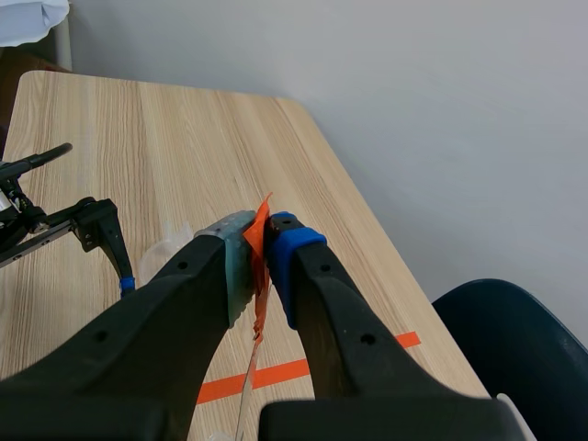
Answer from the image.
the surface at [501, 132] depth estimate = 851 mm
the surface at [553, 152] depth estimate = 846 mm
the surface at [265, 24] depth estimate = 829 mm
